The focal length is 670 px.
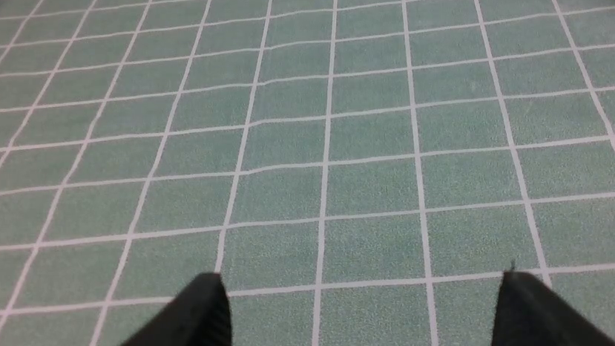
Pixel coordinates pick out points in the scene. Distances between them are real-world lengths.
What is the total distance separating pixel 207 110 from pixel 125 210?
80mm

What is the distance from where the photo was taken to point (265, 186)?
0.336 metres

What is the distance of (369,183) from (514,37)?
143 millimetres

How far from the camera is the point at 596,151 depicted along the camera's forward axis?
0.314 metres

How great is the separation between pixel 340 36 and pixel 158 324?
346 millimetres

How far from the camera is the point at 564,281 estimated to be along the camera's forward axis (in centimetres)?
26.7

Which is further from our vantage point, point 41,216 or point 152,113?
point 152,113

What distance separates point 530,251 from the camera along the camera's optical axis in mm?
280

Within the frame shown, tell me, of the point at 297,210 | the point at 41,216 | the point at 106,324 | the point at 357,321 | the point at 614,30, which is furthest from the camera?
the point at 614,30

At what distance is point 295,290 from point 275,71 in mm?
164

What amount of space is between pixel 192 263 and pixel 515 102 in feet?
0.607

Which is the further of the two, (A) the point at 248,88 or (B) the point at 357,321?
(A) the point at 248,88

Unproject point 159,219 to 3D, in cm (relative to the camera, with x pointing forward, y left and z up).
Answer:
(33.2, 7.2, -2.2)

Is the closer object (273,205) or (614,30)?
(273,205)

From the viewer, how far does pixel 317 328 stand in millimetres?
272

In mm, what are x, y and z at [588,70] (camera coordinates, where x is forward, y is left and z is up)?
(358, -154, 56)

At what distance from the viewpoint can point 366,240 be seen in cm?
30.0

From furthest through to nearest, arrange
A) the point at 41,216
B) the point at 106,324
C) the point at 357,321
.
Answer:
the point at 41,216
the point at 106,324
the point at 357,321

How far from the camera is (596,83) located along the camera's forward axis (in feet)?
1.146

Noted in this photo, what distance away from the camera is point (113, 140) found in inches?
15.09

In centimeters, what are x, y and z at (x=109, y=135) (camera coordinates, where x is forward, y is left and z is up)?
(38.8, 11.2, 2.1)

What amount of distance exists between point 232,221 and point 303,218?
0.114 ft

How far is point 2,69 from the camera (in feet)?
1.513
